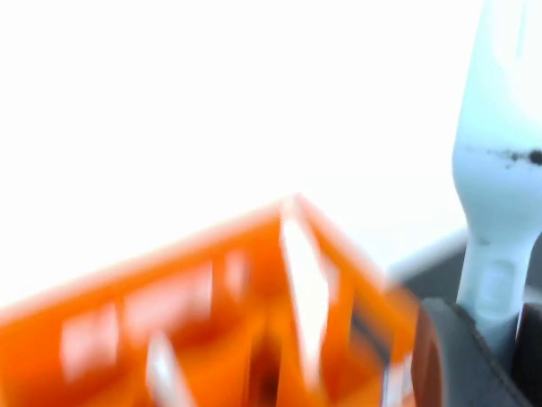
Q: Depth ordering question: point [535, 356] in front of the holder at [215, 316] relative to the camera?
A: Yes
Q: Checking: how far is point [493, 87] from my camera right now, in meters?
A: 0.098 meters
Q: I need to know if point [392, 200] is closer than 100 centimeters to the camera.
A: Yes
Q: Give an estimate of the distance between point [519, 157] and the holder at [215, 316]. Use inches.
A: 13.7 inches
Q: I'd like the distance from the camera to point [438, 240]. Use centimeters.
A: 64.5 centimeters
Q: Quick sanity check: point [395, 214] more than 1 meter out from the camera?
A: No
